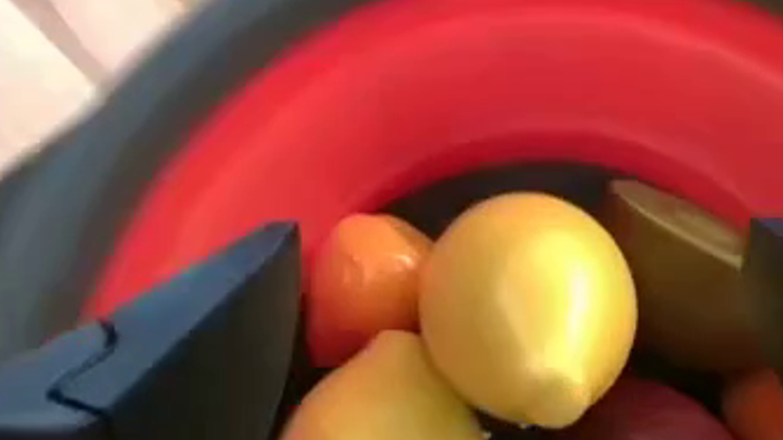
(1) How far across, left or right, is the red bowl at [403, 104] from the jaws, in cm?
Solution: left by 2.5 cm
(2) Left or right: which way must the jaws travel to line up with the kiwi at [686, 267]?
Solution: right
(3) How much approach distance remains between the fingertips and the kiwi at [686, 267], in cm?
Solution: 4.4 cm
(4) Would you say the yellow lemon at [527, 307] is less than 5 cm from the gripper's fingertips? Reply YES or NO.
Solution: YES
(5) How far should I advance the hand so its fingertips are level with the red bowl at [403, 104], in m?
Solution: 0.063 m
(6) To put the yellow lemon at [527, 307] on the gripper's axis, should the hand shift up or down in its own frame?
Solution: down
